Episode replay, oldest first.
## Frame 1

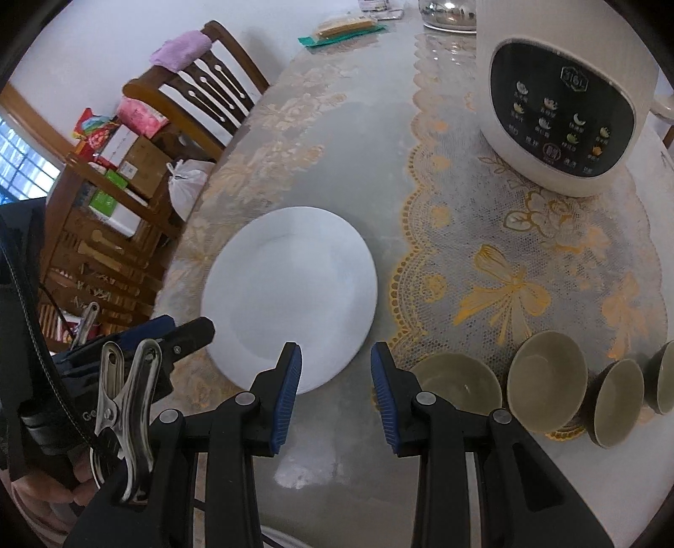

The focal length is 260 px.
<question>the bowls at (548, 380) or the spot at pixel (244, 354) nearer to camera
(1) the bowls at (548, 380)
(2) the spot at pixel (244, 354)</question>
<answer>1</answer>
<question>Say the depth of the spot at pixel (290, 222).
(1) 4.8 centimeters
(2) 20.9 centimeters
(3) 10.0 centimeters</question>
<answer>2</answer>
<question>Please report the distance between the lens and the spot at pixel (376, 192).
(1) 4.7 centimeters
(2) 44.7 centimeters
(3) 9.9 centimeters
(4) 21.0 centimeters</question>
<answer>4</answer>
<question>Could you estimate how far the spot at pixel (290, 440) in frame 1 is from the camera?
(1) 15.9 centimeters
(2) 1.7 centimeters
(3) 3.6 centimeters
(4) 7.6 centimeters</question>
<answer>1</answer>
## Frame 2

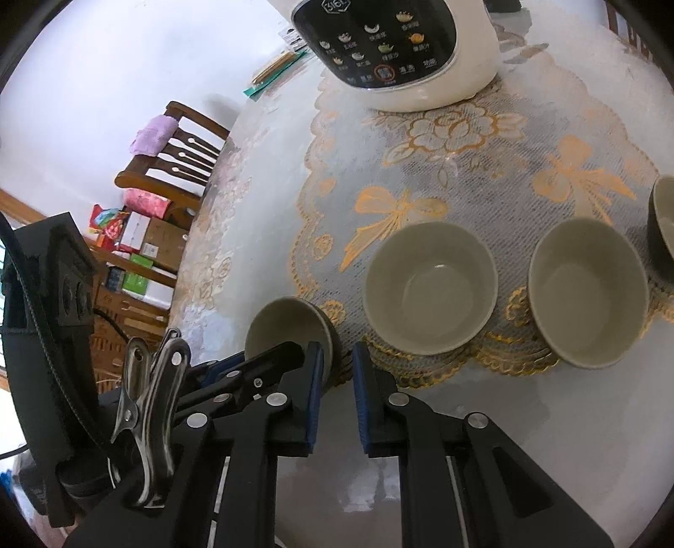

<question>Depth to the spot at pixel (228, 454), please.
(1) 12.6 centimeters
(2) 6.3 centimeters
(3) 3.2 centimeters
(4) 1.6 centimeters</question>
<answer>2</answer>
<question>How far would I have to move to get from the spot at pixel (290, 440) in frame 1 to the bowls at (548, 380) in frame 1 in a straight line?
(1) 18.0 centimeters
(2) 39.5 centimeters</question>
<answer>1</answer>
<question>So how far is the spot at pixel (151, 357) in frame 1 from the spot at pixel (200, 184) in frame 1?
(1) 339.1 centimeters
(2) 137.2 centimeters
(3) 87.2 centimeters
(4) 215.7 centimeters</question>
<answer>2</answer>
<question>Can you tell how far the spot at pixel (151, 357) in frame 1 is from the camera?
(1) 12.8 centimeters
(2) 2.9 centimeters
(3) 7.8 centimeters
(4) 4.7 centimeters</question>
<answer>3</answer>
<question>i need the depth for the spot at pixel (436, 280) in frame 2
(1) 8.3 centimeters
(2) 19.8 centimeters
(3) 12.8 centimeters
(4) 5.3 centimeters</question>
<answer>3</answer>
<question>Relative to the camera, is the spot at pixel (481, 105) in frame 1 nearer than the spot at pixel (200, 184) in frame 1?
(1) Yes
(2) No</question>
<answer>1</answer>
